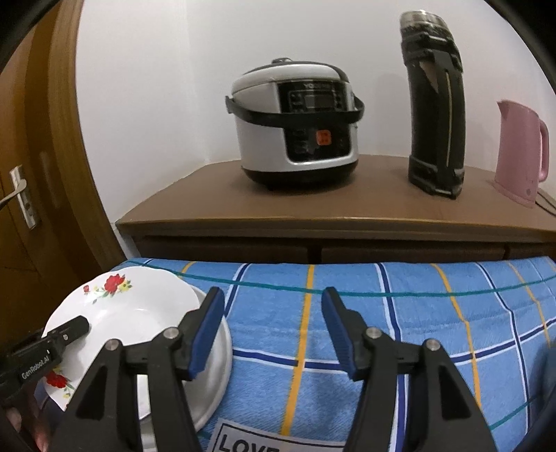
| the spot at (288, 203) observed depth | 0.287 m |
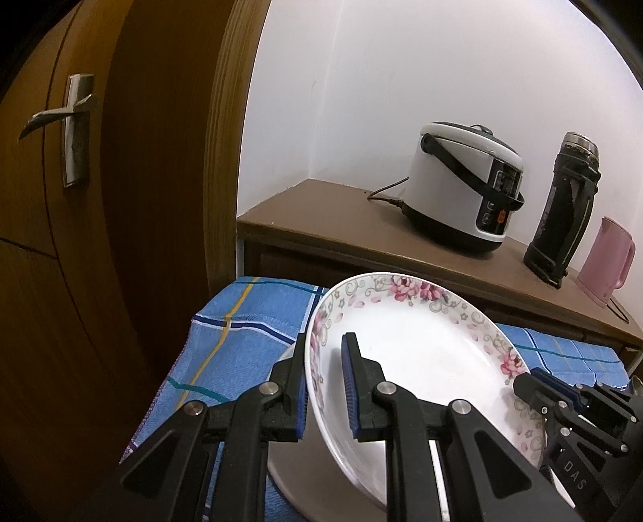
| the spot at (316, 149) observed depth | 0.607 m |
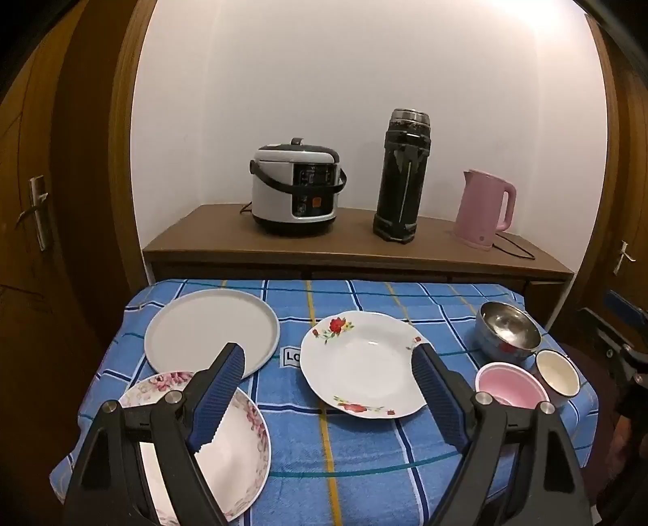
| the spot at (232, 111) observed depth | 0.634 m |
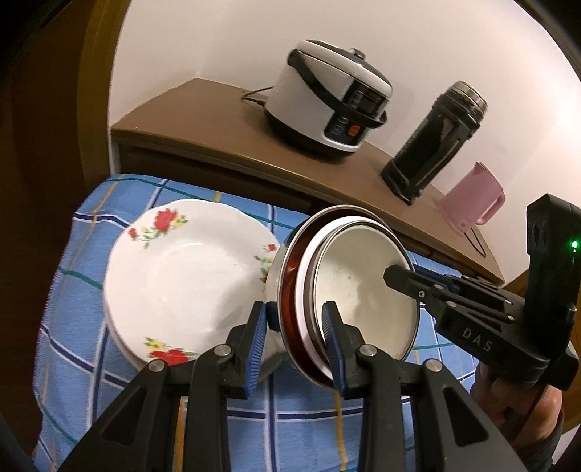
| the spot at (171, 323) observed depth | 0.173 m |
